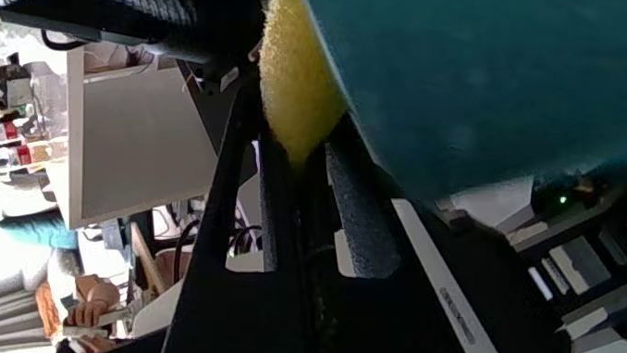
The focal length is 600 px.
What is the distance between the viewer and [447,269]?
463mm

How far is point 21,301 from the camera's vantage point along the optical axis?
400.1 cm

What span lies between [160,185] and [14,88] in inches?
21.26

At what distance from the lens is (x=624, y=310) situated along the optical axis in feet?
3.75

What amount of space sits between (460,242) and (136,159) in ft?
5.20

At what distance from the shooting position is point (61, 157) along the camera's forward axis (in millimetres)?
1541

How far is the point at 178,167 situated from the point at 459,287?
161.7 centimetres

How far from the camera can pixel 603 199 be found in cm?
97.8

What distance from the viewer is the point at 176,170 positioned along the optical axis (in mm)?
1953

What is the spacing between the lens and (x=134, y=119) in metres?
2.10

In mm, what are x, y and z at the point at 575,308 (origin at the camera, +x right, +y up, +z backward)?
(354, -176, -893)

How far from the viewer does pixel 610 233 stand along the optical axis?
97.4cm

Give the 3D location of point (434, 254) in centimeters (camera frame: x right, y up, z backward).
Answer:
(8.7, -5.6, -46.3)

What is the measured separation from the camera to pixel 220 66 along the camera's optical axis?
0.56 meters

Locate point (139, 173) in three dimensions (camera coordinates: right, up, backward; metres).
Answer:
(-0.564, 0.009, -1.879)
